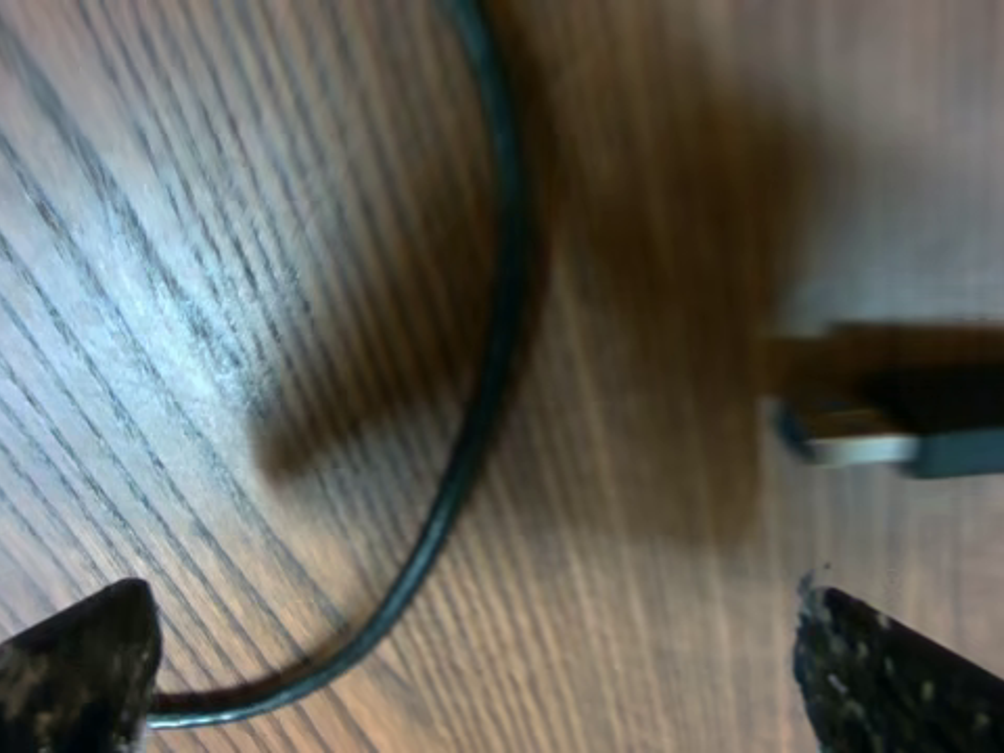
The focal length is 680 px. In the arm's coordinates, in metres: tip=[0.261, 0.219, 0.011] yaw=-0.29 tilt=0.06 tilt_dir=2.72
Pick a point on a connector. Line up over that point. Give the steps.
Connector: pixel (998, 417)
Spot straight below the gripper: (484, 532)
Offset right in the image ≈ 0.065 m
Offset up in the image ≈ 0.031 m
Image right, in the arm's axes = (cos(yaw), sin(yaw)) = (cos(-0.29), sin(-0.29)) = (0.958, -0.286)
Image up, in the arm's axes = (-sin(yaw), cos(yaw)) = (0.286, 0.958)
Move = offset right × image right + offset up × image up = 0.065 × (0.958, -0.286) + 0.031 × (0.286, 0.958) = (0.071, 0.011) m
New position = tip + move = (0.261, 0.219) + (0.071, 0.011) = (0.332, 0.230) m
Length of the move = √(0.071² + 0.011²) = 0.072 m
Already lined up (within 0.02 m)? 0.072 ≥ 0.02, so no
